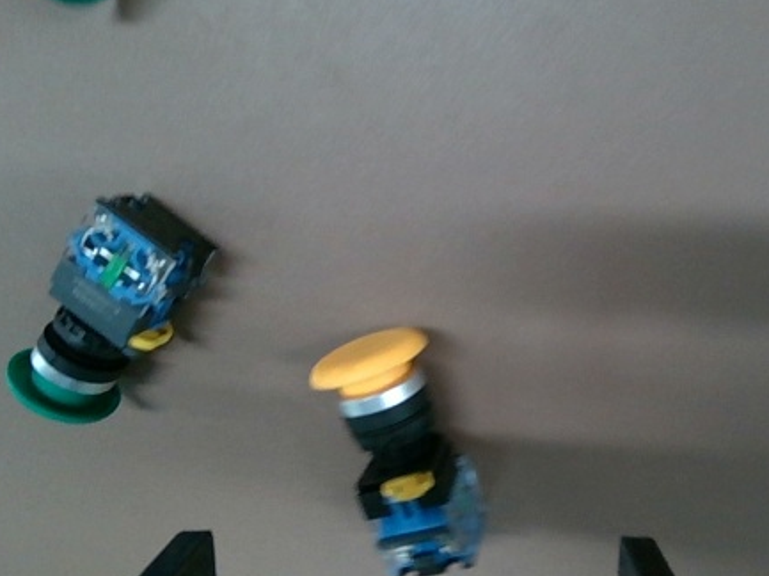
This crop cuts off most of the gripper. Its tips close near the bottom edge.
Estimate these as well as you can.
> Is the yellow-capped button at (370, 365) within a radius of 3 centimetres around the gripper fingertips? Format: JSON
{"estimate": false}
